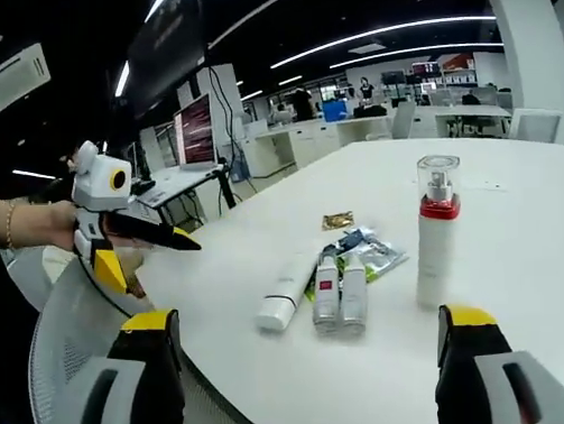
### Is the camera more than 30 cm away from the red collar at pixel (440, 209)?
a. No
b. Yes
a.

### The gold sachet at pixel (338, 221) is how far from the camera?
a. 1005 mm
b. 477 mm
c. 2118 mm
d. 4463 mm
b.

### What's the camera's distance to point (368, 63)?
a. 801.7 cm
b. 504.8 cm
b.

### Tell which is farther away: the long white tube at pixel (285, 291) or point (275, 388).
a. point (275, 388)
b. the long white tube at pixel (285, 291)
b.

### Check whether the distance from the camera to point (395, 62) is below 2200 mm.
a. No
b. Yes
a.

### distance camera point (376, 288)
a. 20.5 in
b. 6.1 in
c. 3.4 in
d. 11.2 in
d.

